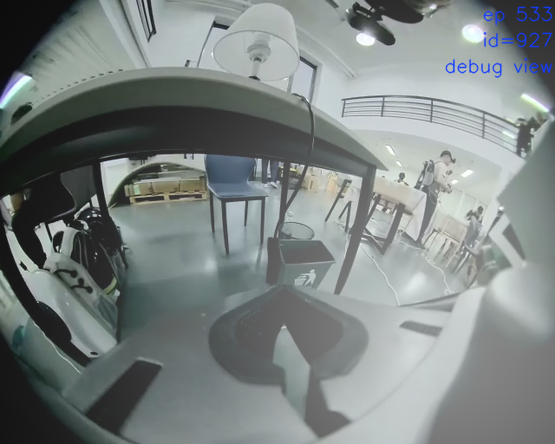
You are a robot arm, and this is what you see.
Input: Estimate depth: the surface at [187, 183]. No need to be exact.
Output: Roughly 175 cm
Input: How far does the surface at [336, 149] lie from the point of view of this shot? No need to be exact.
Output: Roughly 26 cm
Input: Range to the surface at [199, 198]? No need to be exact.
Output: Roughly 190 cm
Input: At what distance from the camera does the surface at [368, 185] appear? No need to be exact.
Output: Roughly 40 cm
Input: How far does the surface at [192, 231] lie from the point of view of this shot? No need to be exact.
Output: Roughly 112 cm
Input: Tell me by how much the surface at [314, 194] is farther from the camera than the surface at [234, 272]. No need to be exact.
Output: Roughly 265 cm
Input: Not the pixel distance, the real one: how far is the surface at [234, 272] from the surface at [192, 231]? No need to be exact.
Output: Roughly 67 cm
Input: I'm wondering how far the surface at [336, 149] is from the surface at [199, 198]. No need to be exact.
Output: Roughly 216 cm
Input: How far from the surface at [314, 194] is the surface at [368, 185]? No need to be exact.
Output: Roughly 317 cm
